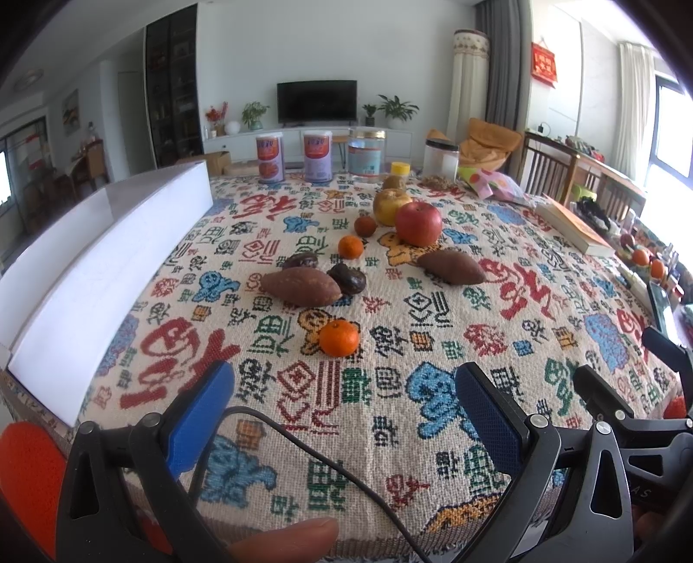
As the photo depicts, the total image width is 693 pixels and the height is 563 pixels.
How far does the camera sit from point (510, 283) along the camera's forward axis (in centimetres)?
30.9

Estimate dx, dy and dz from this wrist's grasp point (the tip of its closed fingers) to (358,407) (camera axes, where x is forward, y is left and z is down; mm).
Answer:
(59, -12, 57)

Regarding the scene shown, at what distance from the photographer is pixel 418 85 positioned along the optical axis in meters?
2.25

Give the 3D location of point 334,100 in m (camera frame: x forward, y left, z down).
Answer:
(2.403, 0.093, -2.023)

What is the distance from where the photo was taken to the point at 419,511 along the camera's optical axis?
0.407 ft

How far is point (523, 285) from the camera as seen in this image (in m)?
0.31

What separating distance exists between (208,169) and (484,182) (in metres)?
2.77

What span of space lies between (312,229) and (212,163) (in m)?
2.66

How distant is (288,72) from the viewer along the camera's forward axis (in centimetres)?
219.8

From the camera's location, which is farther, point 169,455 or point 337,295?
point 337,295

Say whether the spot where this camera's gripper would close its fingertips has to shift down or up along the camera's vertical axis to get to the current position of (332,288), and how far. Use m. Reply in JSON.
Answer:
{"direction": "up", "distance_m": 0.033}

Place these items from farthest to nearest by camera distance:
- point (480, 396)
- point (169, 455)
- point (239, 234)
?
point (239, 234), point (480, 396), point (169, 455)

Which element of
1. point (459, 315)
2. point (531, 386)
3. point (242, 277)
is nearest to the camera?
point (531, 386)

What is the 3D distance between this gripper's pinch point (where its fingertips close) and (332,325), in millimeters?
96

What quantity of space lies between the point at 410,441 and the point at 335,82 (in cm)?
312.7

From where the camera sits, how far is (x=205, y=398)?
0.260ft

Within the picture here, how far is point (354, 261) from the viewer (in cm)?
34.0

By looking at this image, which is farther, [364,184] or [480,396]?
[364,184]

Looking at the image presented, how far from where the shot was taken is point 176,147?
2548 mm

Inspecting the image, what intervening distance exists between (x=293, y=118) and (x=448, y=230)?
2856 millimetres

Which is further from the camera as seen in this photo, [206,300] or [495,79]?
[495,79]

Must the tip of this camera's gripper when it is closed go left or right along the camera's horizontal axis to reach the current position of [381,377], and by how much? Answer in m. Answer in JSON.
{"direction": "right", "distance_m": 0.032}

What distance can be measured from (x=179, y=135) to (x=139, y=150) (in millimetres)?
1149

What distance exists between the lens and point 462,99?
2094 mm

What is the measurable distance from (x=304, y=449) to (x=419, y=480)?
84mm

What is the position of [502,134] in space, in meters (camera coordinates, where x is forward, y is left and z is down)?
(1.805, -1.442, -1.376)

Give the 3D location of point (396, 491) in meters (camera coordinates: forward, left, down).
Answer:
(0.137, -0.036, 0.137)
